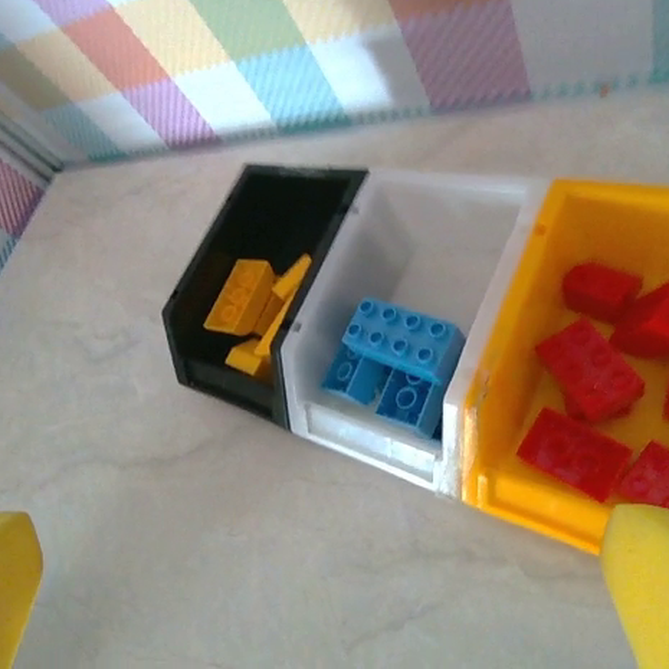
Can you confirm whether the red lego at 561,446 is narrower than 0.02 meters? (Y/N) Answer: N
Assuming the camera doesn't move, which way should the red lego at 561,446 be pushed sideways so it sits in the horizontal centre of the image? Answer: left
